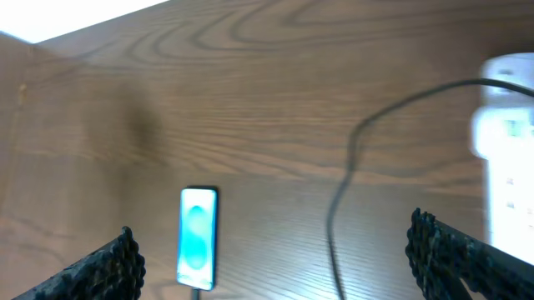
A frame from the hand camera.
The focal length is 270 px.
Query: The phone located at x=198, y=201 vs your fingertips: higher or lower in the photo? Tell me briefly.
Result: In the photo, the phone located at x=198, y=201 appears higher than the fingertips.
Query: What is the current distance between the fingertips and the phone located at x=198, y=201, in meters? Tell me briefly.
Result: Distance from the fingertips to the phone: 0.374 metres.
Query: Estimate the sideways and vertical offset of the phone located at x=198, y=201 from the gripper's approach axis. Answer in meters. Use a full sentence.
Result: Move the gripper 0.111 metres to the left and 0.194 metres down.
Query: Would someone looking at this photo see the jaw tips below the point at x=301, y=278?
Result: No.
